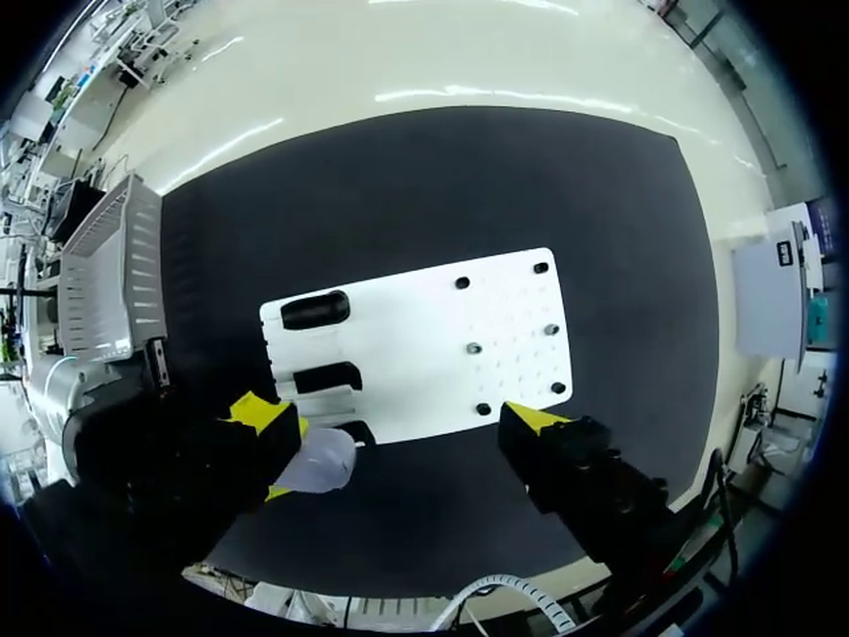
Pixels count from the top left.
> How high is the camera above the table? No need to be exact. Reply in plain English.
The camera is 258 millimetres above the table.
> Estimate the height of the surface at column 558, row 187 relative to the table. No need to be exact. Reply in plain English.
Measured up from the table, the surface at column 558, row 187 is at 0 millimetres.
